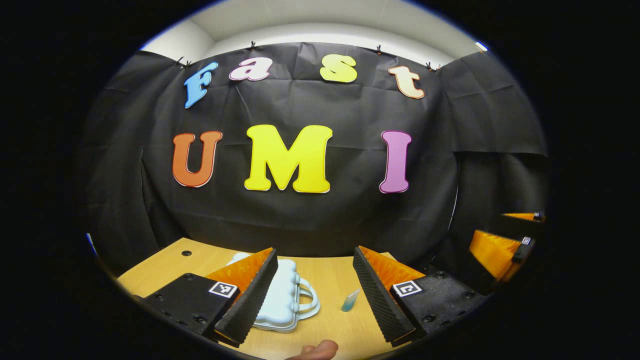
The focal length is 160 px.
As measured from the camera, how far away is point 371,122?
23.42 inches

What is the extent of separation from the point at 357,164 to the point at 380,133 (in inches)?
7.42

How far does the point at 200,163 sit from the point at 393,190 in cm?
83.4

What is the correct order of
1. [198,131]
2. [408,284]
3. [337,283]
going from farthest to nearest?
[198,131] → [337,283] → [408,284]

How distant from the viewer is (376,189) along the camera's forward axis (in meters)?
0.603

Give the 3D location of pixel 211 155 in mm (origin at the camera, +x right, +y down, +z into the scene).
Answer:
(-453, -133, 561)

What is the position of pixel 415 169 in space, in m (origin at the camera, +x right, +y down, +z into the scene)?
(0.434, -0.067, 0.620)

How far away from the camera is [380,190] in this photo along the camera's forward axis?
0.602 metres

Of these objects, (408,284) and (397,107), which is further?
(397,107)

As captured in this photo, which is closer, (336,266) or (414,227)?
(336,266)

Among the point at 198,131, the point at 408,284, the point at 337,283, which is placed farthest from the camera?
the point at 198,131

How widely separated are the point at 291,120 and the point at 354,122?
0.823 feet

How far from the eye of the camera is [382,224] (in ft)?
2.061

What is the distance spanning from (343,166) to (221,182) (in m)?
0.491

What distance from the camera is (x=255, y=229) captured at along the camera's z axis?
0.587 meters

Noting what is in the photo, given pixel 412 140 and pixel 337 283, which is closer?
pixel 337 283

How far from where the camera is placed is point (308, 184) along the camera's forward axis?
0.582 metres

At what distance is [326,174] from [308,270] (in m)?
0.430

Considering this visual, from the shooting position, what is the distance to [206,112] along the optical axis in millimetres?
547

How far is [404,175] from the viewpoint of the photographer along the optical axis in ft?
1.992

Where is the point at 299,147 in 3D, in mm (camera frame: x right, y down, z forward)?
(-72, -148, 575)

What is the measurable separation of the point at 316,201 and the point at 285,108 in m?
0.432

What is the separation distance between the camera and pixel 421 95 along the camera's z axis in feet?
1.953
